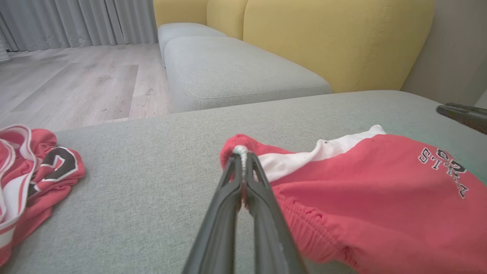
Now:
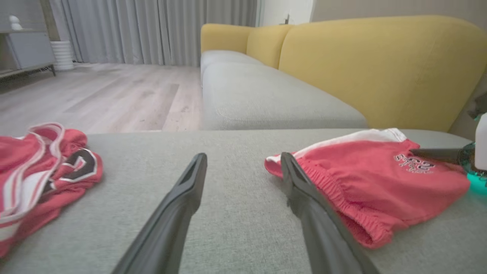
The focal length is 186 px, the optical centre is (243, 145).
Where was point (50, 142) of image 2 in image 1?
[18, 146]
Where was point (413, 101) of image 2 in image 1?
[370, 64]
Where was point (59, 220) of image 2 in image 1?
[53, 219]
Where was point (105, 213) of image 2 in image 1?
[99, 204]
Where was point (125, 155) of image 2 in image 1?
[102, 148]
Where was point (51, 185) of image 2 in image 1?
[35, 187]
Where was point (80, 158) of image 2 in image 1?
[57, 157]
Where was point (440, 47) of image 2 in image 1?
[391, 10]
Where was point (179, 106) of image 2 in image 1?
[143, 90]
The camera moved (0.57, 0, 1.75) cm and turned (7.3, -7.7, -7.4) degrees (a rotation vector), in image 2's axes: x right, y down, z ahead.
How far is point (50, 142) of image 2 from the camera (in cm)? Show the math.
In image 1: (18, 146)
Lens distortion: too large to triangulate
Estimated depth ~ 23.9 cm
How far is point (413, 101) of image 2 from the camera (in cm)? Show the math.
In image 1: (370, 64)
Lens distortion: too large to triangulate
Estimated depth ~ 58.1 cm
